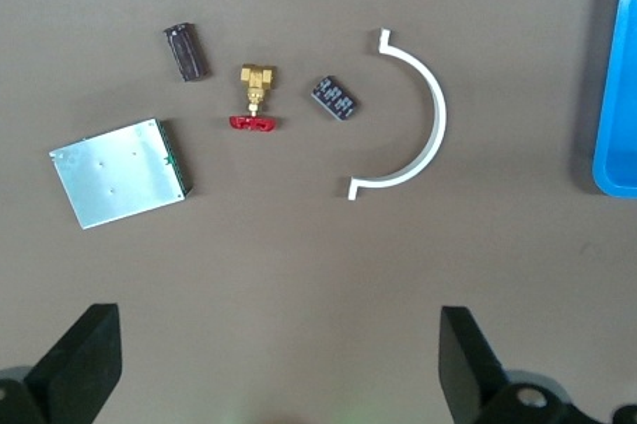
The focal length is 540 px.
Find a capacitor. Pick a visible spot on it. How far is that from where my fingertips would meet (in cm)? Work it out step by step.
Where the fingertips would meet: pixel (279, 336), depth ~ 16.4 cm
Capacitor: pixel (186, 52), depth ~ 59.9 cm
Ahead = object depth - fingertip depth = 59.9 - 16.4 = 43.5 cm
Right of the fingertips ~ -13.0 cm
Down from the fingertips ~ -15.0 cm
Total distance = sqrt(ahead**2 + right**2 + down**2) = sqrt(43.5**2 + (-13.0)**2 + (-15.0)**2) = 47.8 cm
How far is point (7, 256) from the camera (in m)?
0.675
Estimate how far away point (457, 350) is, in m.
0.131
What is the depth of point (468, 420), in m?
0.120
